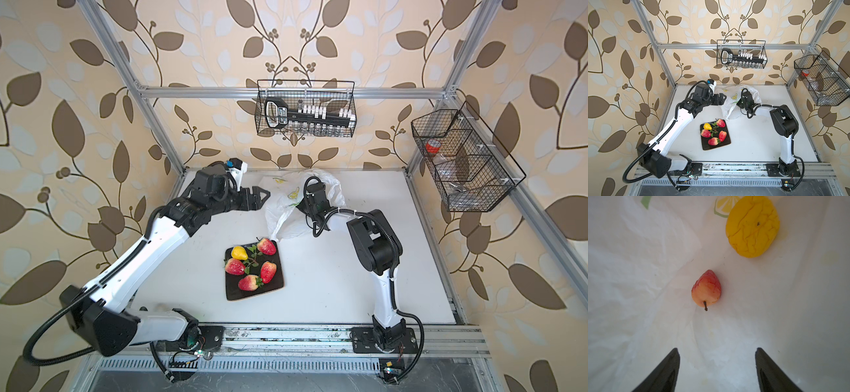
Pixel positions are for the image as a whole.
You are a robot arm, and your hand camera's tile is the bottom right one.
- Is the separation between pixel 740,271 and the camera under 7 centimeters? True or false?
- false
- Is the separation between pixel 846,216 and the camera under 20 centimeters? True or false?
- true
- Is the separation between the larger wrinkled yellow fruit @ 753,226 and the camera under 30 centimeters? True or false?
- true
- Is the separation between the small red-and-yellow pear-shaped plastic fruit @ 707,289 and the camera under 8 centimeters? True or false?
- false
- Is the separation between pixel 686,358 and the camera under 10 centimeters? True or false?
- false
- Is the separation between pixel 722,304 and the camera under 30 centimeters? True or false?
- true
